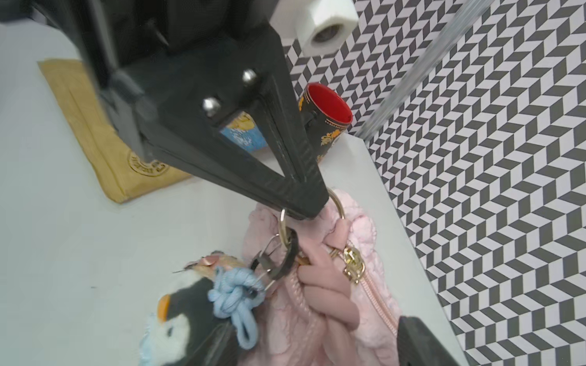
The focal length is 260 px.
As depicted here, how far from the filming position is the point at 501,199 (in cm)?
45.4

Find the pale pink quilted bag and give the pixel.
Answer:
(364, 229)

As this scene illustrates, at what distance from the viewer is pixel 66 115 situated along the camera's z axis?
1.004 feet

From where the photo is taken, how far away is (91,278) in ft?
0.81

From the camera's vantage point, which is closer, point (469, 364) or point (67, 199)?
point (67, 199)

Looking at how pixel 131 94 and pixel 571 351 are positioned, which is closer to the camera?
pixel 131 94

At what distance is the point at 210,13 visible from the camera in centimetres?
8.4

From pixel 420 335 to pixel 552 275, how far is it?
1.545ft

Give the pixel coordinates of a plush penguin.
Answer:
(170, 335)

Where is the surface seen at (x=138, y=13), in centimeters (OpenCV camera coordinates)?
(-4.2, -4.3, 7.0)

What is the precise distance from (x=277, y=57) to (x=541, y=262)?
0.51 metres

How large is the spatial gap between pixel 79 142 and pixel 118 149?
3.8 centimetres

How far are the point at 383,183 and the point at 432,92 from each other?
22.9 centimetres

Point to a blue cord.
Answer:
(235, 295)

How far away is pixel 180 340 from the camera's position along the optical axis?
14.3 centimetres

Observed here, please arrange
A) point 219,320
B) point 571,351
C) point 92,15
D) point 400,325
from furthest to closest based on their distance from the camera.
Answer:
point 571,351 → point 219,320 → point 400,325 → point 92,15

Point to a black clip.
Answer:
(279,261)

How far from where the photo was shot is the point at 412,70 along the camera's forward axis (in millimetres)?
616

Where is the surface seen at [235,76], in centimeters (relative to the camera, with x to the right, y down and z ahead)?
(-2.2, -3.9, 10.2)

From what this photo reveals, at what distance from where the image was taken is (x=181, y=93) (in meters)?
0.09

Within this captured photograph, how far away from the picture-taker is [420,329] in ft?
0.27
